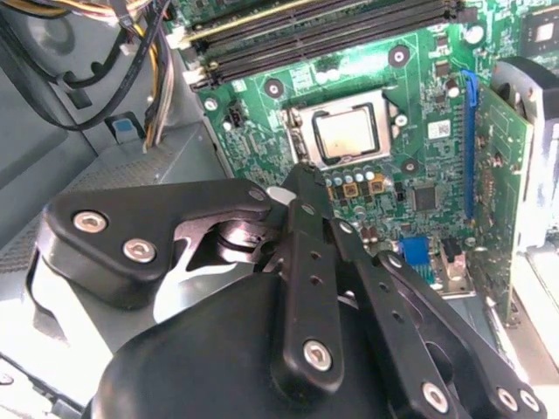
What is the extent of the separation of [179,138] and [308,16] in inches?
4.46

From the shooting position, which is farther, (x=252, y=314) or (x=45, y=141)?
(x=45, y=141)

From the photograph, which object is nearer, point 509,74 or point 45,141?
point 509,74

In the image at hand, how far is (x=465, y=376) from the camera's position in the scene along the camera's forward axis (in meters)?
0.087

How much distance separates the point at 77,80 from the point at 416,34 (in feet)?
0.737

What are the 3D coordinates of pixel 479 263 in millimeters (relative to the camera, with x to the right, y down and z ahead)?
(144, 40, 246)

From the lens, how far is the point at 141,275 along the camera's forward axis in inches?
2.72

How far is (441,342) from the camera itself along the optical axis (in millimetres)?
97

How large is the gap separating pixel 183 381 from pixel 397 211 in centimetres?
23.6

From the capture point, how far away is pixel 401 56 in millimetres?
196

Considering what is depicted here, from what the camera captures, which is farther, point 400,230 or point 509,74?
point 400,230

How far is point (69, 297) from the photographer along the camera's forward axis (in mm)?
70

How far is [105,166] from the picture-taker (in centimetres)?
24.0

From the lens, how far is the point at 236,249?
114mm

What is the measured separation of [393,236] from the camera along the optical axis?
28.0 cm

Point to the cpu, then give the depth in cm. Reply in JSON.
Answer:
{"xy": [341, 133], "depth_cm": 22.3}

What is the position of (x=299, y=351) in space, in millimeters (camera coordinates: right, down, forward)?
(4, 26, 62)

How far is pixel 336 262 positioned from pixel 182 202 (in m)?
0.050
